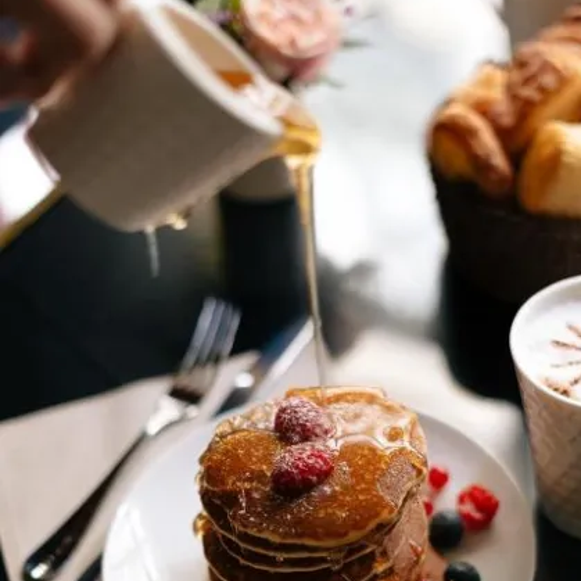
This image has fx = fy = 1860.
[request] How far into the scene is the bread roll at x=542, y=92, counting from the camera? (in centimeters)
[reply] 93.3 cm
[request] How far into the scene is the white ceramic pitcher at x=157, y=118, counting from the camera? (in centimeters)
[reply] 68.0 cm
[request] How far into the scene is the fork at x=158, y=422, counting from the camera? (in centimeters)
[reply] 93.3 cm
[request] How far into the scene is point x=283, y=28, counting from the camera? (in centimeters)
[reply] 97.6 cm
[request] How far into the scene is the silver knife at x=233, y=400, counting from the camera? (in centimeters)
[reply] 94.1 cm
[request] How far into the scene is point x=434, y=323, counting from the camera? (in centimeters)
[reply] 98.1 cm
